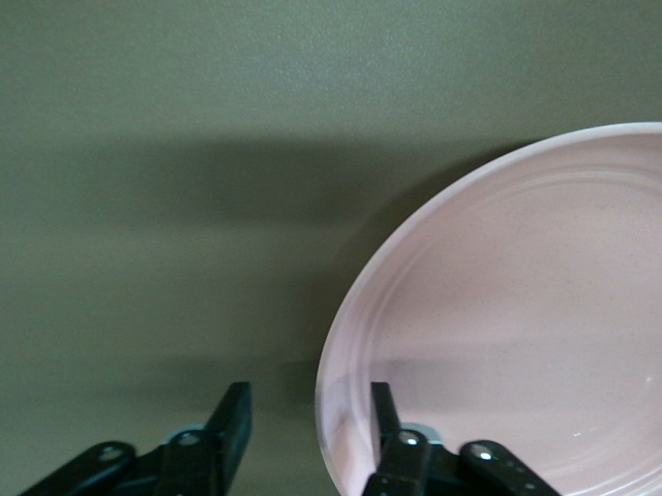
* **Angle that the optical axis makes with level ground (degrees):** 72 deg
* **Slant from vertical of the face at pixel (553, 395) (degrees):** 89 deg
